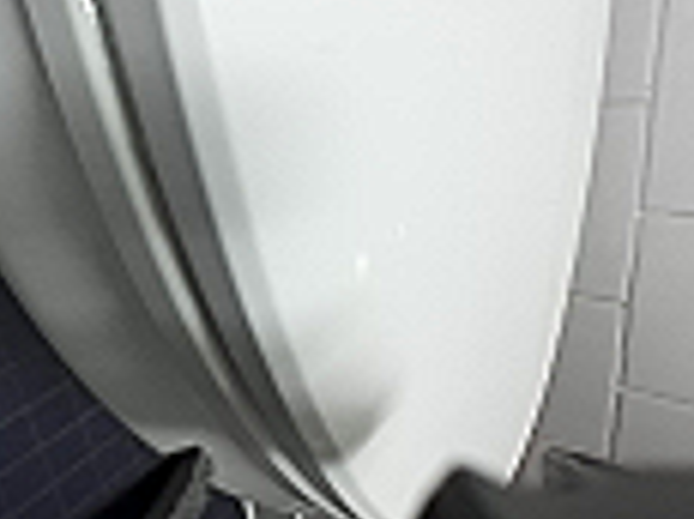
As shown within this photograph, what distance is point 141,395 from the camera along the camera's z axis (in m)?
0.173

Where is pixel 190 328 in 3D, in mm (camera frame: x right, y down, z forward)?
(-39, 17, 129)

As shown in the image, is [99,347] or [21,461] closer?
[99,347]

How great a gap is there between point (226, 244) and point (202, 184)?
15 mm

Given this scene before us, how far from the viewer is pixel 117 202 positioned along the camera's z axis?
0.371 ft

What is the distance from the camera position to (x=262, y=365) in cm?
13.2

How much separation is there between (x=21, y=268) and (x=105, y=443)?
0.576m

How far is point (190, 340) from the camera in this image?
0.431 feet

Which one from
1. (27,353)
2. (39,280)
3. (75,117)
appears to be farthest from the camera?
(27,353)

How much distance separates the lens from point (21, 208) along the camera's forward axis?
0.441ft

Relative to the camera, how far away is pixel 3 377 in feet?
1.688

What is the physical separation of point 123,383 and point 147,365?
1.7 cm

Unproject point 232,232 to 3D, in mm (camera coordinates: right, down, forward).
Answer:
(-25, -6, 114)

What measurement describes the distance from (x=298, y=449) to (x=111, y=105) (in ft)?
0.343

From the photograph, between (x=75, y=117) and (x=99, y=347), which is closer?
(x=75, y=117)

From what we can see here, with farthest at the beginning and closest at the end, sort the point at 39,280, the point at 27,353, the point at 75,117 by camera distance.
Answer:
1. the point at 27,353
2. the point at 39,280
3. the point at 75,117

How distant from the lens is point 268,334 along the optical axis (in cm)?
12.8

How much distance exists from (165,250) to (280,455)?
78mm

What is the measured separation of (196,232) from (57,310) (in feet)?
0.242

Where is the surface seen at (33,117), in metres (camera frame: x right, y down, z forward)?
(-0.074, -0.034, 0.119)

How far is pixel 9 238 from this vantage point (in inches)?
5.59

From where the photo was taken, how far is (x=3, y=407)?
51.7cm
